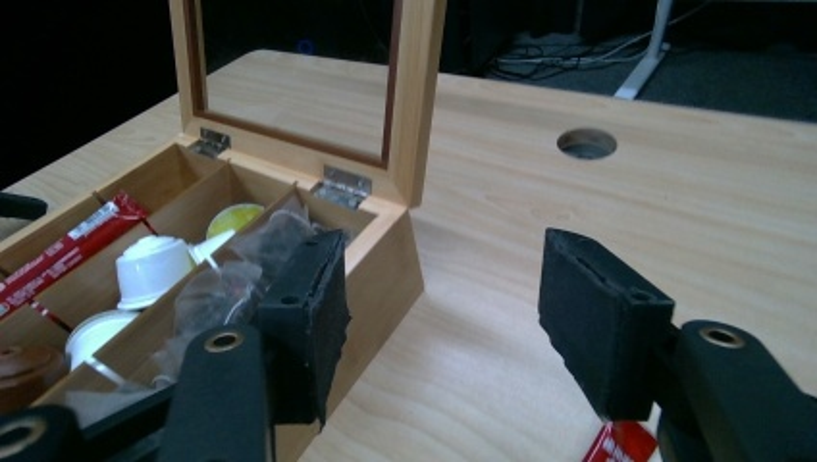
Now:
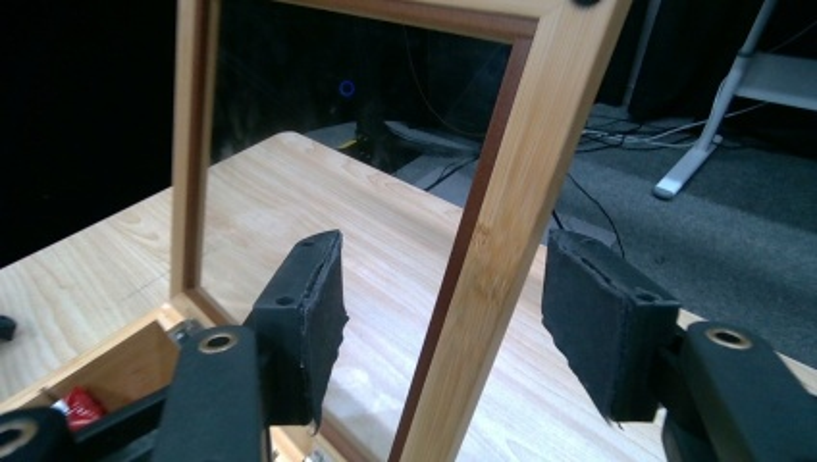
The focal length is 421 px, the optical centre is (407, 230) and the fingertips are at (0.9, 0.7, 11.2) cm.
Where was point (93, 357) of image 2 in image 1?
[129, 169]
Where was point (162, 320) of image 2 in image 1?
[181, 142]
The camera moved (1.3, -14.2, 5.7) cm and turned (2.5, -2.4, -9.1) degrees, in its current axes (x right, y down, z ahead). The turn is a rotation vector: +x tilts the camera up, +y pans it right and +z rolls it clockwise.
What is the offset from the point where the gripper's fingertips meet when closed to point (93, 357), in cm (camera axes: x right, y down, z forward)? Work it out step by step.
Match in image 1: (129, 169)
Lens distortion: small
Without the rotation = (129, 169) rotated by (-2.5, 2.4, 9.1) degrees = (167, 149)
Disparity in y = 149 - 357 = -208 px
Pixels from centre = 149 - 230 = -81 px
Depth = (focal length * move down - pixels from centre * move ahead) / disparity = (421 * (-14.2) - (-81) * 5.7) / (-208) = (-5978.2 - (-461.7)) / (-208) = -5516.5 / (-208) = 26.5 cm
Right of the camera ~ -20.0 cm
Down from the camera ~ 8.1 cm
Offset = (right, down, depth) - fingertips = (-20.0, 8.1, 26.5) - (0.9, 0.7, 11.2) = (-20.9, 7.4, 15.3) cm
Would closing now pinch that exact spot? no
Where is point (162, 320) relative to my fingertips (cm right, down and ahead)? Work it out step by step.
Match in image 1: (181, 142)
Lens distortion: small
Without the rotation = (181, 142) rotated by (-2.5, 2.4, 9.1) degrees = (220, 130)
Disparity in y = 130 - 320 = -190 px
Pixels from centre = 130 - 230 = -100 px
Depth = (focal length * move down - pixels from centre * move ahead) / disparity = (421 * (-14.2) - (-100) * 5.7) / (-190) = (-5978.2 - (-570)) / (-190) = -5408.2 / (-190) = 28.5 cm
Right of the camera ~ -16.8 cm
Down from the camera ~ 6.1 cm
Offset = (right, down, depth) - fingertips = (-16.8, 6.1, 28.5) - (0.9, 0.7, 11.2) = (-17.7, 5.4, 17.3) cm
Would closing now pinch that exact spot? no
